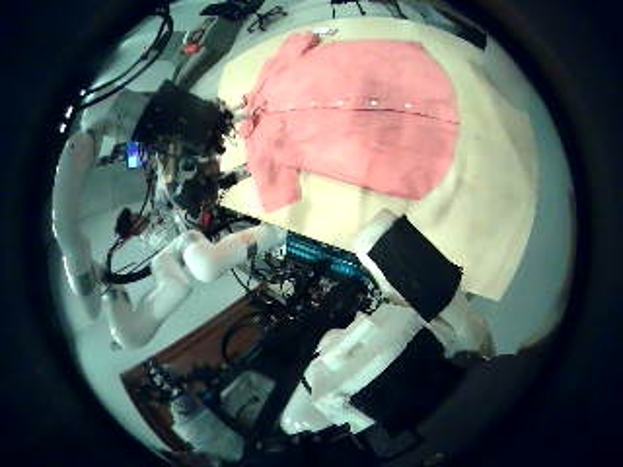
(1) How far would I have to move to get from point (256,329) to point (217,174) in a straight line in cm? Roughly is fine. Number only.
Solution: 165
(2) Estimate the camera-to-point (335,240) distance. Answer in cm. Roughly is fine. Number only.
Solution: 39
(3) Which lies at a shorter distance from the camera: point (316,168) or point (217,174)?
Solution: point (217,174)
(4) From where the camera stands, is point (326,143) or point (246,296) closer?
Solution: point (326,143)
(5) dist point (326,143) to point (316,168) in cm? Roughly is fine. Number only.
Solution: 7
